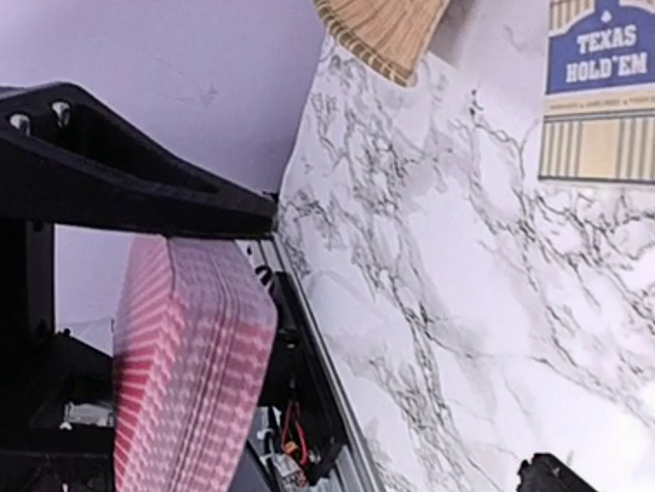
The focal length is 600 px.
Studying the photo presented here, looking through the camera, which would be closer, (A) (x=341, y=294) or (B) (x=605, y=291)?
(B) (x=605, y=291)

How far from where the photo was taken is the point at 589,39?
7.78 inches

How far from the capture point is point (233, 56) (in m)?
0.55

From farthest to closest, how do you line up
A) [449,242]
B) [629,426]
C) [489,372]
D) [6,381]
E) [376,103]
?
1. [376,103]
2. [449,242]
3. [489,372]
4. [629,426]
5. [6,381]

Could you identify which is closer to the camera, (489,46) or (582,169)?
(582,169)

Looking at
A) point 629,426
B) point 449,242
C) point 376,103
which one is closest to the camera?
point 629,426

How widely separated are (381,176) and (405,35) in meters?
0.10

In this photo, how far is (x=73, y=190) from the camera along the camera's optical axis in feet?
0.38

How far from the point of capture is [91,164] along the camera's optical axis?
0.12 meters

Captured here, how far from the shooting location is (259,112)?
23.48 inches

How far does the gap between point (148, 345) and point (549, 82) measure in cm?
18.0

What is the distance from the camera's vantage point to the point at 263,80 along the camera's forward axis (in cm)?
57.7

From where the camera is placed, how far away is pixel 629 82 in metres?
0.18

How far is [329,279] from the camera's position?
0.46 m

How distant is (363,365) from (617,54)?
0.874 ft

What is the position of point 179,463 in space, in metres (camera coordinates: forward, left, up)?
(0.112, 0.029, -0.044)

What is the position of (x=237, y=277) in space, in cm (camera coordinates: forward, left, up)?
(11.3, 1.7, -0.6)

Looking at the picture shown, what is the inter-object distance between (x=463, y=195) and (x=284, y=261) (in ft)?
0.93

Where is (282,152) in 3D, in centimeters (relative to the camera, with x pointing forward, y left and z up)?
(63.1, 4.8, 10.0)

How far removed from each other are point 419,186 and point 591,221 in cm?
13.9

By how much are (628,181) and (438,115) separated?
6.50 inches

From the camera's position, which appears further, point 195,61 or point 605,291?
point 195,61

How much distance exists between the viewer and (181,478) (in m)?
0.11
